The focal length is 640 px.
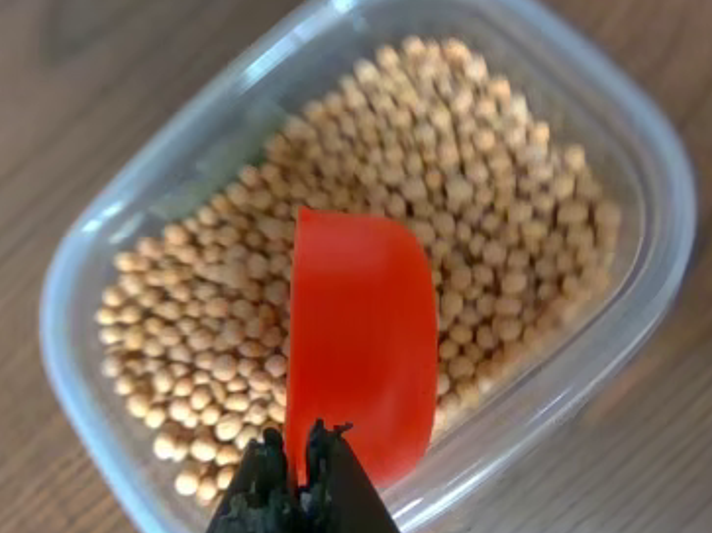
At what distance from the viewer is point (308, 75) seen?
0.182m

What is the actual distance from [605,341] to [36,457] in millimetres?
214

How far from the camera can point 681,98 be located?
0.734 ft

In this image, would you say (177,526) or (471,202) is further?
(471,202)

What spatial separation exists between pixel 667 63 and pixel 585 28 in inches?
1.17

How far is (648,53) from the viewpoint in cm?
22.8

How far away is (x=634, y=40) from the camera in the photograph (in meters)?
0.230

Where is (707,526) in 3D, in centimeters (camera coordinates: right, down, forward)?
(10.3, 7.7, 19.9)

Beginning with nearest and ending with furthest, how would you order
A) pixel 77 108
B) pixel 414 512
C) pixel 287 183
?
pixel 414 512 → pixel 287 183 → pixel 77 108

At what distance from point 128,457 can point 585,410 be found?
0.463ft

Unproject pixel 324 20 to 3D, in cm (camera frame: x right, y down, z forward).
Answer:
(-0.9, -6.7, 17.3)

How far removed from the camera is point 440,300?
0.603ft

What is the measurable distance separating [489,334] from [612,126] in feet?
0.200

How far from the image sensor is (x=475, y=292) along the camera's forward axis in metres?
0.183

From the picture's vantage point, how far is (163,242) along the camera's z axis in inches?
7.41

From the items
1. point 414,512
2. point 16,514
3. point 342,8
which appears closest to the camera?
point 414,512

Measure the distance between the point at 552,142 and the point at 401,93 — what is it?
0.142 ft

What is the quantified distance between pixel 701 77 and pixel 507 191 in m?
0.094

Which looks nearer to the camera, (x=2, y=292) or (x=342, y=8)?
(x=342, y=8)

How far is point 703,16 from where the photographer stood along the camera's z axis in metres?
0.227

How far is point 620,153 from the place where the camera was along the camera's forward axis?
15.8 cm

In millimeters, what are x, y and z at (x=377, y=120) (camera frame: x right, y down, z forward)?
(6, -43, 188)
